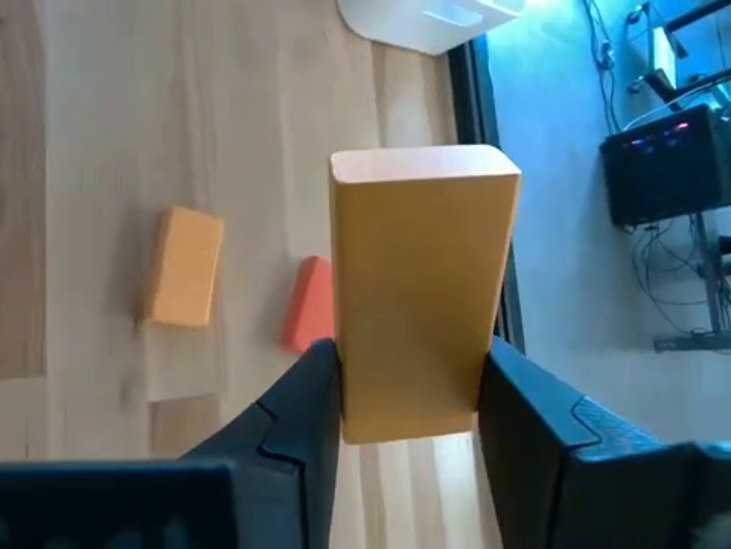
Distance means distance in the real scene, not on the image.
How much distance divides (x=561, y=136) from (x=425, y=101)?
2200 mm

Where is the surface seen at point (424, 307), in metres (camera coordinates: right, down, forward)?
(0.010, 0.006, 0.089)

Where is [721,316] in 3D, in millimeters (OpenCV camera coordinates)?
(1975, 233, 2759)

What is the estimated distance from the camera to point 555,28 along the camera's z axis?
250.9cm

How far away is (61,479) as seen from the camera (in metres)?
0.035

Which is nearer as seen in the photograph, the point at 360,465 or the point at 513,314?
the point at 360,465

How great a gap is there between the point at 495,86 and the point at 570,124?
595mm

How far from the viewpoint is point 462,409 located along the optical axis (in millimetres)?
102

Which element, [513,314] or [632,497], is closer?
[632,497]

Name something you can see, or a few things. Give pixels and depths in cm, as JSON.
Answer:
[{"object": "plain tan wooden bar", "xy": [422, 290], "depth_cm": 8.7}]

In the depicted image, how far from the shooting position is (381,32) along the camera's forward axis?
0.387m

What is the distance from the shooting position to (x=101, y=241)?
9.68 inches

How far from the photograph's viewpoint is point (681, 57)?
11.072 feet

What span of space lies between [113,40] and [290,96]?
11.2 centimetres

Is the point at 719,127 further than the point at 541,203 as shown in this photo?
Yes

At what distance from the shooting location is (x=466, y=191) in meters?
0.078

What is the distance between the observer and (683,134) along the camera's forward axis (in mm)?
2416

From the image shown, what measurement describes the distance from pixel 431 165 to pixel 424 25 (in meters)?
0.351
